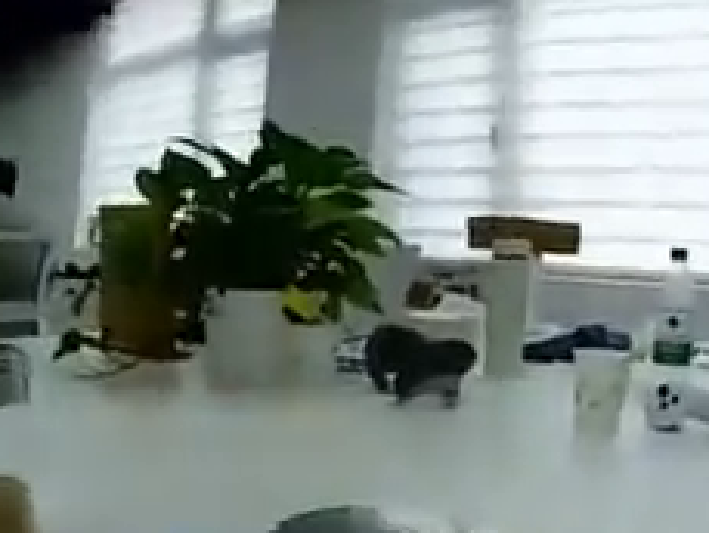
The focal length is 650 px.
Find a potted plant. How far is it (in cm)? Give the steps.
Location: (277, 233)
Edges: (168, 281), (374, 214)
Span in pixels = sqrt((374 - 168)^2 + (281 - 214)^2) = 217 px
Real span: about 29.7 cm
Depth = focal length * real span / span in pixels = 650 * 29.7 / 217 = 89.0 cm
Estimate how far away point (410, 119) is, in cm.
261.8
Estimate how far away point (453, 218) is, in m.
2.50
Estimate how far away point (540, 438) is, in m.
0.66
